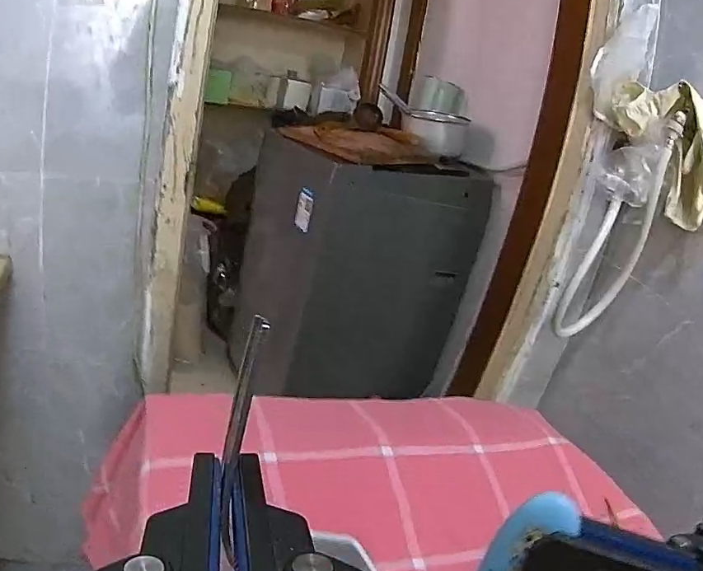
* **the surface at (330, 518) distance from viewpoint:** 0.353 metres.
* **the surface at (84, 415) distance from viewpoint:** 0.731 metres.
* **the surface at (591, 203) distance from viewpoint:** 0.890 metres.
* **the surface at (25, 231) distance from viewpoint:** 0.581 metres.
* **the surface at (147, 137) distance from viewpoint:** 0.602 metres.
